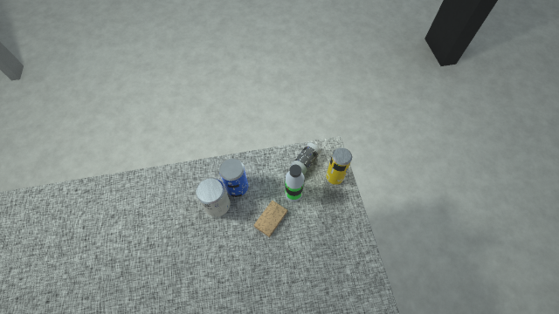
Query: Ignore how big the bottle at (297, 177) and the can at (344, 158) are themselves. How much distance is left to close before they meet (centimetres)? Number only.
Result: 8.4
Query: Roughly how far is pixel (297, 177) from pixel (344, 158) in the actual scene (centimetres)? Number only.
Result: 13.7
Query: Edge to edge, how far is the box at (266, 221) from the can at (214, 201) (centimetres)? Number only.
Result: 8.8
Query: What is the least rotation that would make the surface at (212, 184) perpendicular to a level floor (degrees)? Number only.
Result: 89
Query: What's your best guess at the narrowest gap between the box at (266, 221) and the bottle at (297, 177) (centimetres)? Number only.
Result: 3.1
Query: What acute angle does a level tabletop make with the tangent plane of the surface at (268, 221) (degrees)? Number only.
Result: 0
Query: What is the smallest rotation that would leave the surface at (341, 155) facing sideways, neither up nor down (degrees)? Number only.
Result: 90
